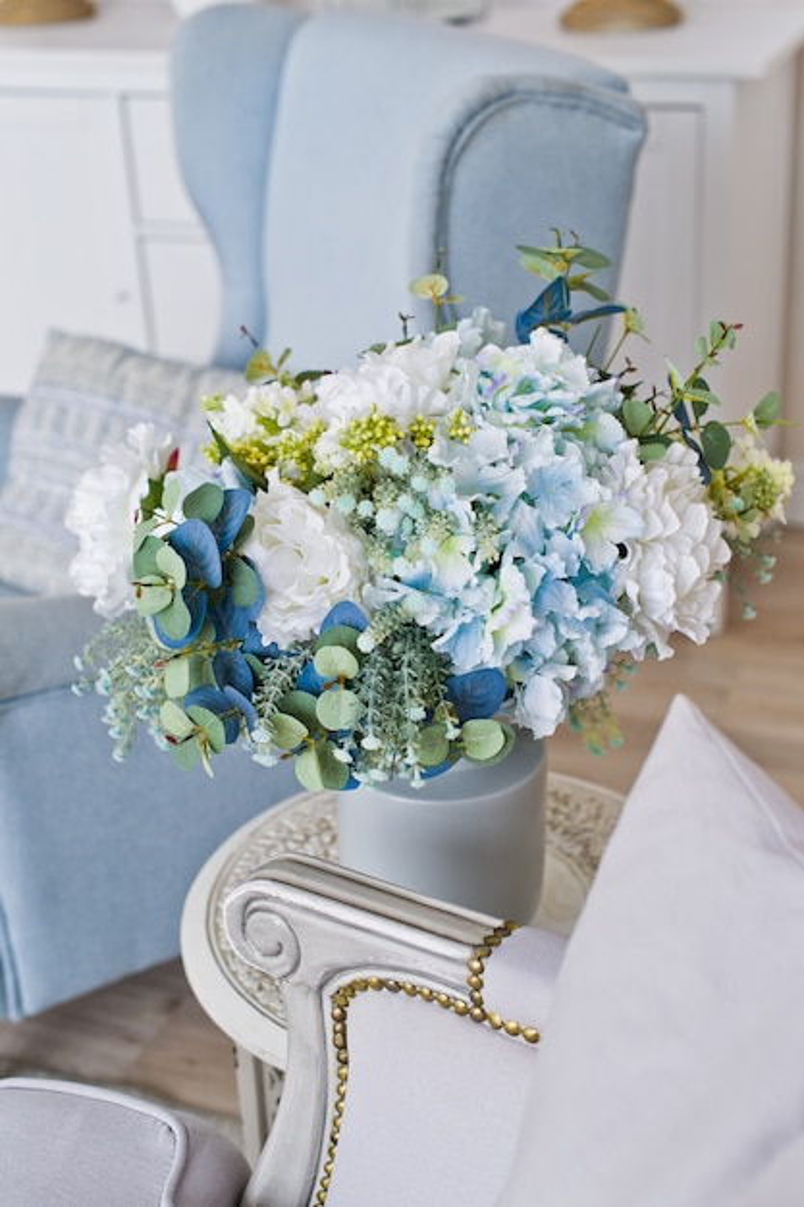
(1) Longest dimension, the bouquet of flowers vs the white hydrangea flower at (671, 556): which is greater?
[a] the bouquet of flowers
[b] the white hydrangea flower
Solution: a
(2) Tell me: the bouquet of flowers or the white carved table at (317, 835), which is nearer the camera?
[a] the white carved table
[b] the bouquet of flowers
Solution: b
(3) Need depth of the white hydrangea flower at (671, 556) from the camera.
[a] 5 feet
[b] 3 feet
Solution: a
